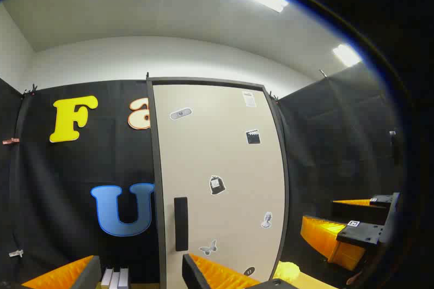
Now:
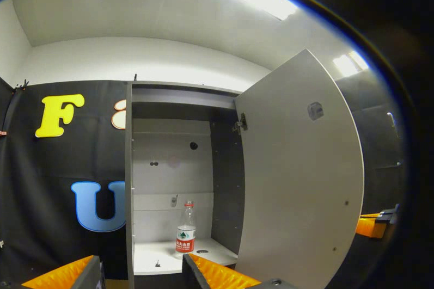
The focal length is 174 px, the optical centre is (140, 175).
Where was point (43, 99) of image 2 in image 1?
[55, 103]
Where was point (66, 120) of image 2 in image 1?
[81, 123]
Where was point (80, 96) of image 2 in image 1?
[93, 98]
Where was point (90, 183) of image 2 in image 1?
[111, 187]
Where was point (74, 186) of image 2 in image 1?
[94, 191]
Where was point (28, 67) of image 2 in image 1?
[35, 71]
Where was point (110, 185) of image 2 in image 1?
[131, 188]
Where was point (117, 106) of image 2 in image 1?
[133, 106]
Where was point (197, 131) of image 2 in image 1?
hidden
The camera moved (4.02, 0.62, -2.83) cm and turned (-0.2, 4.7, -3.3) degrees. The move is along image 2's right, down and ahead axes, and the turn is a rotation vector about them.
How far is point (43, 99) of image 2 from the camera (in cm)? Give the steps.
In image 1: (55, 103)
Lens distortion: too large to triangulate
Depth by eye ~ 84.2 cm
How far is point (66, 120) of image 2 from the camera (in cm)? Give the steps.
In image 1: (81, 123)
Lens distortion: too large to triangulate
Depth by eye ~ 86.0 cm
